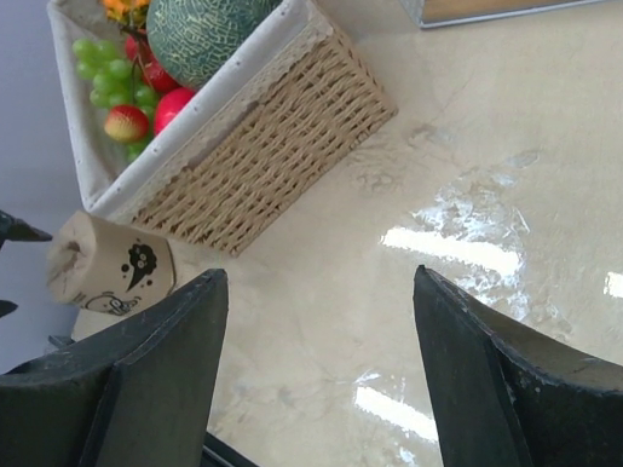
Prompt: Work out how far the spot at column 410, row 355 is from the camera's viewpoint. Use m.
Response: 0.399 metres

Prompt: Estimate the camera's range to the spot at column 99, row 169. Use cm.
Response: 42.9 centimetres

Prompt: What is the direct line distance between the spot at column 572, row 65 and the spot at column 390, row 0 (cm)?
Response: 21.5 centimetres

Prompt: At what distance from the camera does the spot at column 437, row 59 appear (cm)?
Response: 45.2 centimetres

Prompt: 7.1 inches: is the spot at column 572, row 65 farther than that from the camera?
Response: yes

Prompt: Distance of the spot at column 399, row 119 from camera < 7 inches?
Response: no

